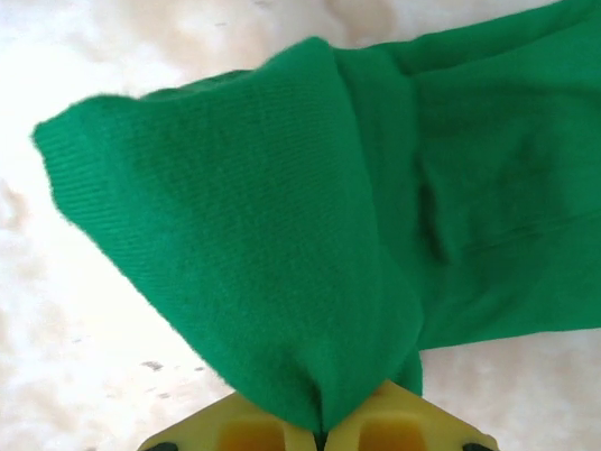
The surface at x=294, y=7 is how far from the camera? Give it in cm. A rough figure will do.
It's about 20 centimetres away.

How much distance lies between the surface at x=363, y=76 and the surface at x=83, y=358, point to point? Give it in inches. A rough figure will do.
approx 8 inches

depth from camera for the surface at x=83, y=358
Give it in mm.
Roughly 239 millimetres.

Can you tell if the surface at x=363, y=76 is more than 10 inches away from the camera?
no

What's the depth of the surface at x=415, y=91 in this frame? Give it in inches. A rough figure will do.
8 inches or so.

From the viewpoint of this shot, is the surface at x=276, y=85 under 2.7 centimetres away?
no

